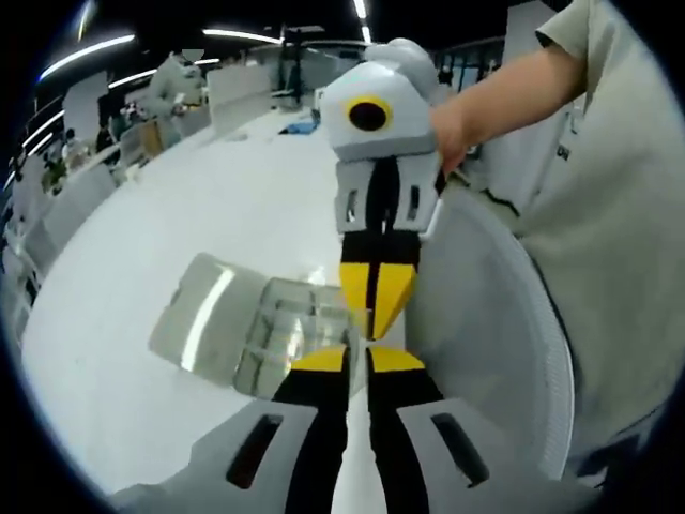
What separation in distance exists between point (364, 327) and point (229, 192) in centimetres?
57.3

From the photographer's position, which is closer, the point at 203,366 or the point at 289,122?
the point at 203,366

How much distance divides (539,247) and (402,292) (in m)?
0.20

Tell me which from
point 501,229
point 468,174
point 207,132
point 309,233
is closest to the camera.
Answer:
point 501,229

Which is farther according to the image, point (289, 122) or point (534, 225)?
point (289, 122)

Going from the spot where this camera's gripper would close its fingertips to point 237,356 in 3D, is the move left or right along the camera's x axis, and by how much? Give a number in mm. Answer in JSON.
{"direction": "left", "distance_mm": 134}

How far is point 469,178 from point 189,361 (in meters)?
2.96

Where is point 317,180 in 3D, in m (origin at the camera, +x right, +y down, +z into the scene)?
(-0.096, -0.190, 0.604)

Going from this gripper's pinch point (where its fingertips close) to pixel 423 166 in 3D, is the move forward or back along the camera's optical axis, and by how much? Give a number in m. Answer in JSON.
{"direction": "forward", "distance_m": 0.022}

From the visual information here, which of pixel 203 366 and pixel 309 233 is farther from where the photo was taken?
pixel 309 233

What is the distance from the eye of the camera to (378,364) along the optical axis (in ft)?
0.29

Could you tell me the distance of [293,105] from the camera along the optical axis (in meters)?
1.57

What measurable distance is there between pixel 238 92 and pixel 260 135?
401 millimetres

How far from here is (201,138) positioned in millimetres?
956

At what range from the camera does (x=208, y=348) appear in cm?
21.5

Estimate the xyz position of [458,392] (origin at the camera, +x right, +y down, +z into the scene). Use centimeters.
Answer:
(12.9, 17.3, 21.3)

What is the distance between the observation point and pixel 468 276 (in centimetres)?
29.0

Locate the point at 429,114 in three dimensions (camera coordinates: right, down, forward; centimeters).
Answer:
(5.2, -9.0, 12.6)

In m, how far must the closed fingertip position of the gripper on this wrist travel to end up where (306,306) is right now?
0.21

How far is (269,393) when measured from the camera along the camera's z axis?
225 millimetres

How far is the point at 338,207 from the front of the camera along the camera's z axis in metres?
0.16

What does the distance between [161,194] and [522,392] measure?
0.94 m

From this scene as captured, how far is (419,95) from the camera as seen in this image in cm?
11.1

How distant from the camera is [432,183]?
5.54 inches

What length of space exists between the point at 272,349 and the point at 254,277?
104mm

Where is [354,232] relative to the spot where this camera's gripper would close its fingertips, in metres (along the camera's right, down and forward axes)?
(0.004, -0.061, 0.028)

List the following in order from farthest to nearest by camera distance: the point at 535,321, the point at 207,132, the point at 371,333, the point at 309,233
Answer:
the point at 207,132
the point at 309,233
the point at 535,321
the point at 371,333
